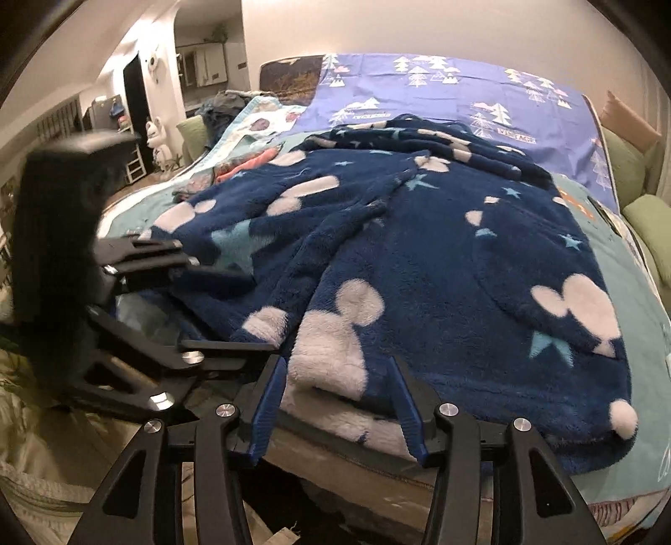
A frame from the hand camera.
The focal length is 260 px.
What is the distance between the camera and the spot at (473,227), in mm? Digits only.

177

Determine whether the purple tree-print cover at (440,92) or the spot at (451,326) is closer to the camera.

spot at (451,326)

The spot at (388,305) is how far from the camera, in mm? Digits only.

142

